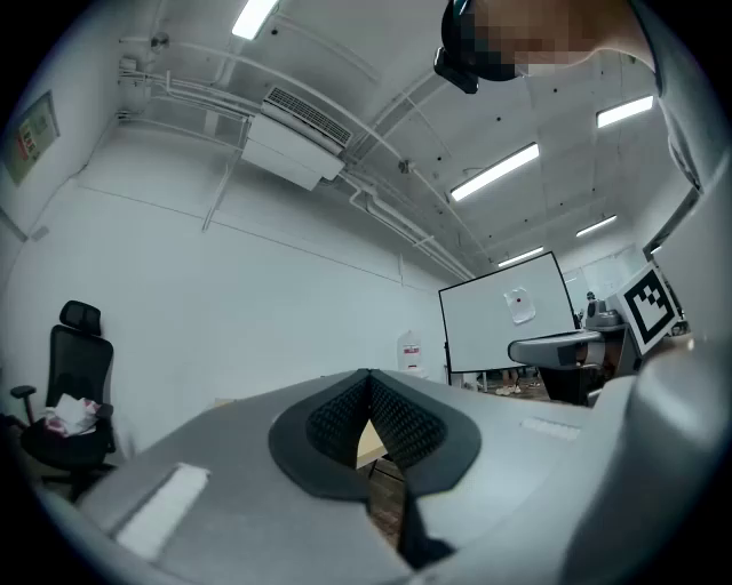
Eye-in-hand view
### closer one? the spot at x=335, y=150 / the spot at x=461, y=241
the spot at x=335, y=150

### is the spot at x=510, y=216 more distant from the lens than the spot at x=240, y=200
(Y/N)
Y

### does the spot at x=289, y=232 sit closer to the lens than the spot at x=410, y=234 does
(Y/N)
Y

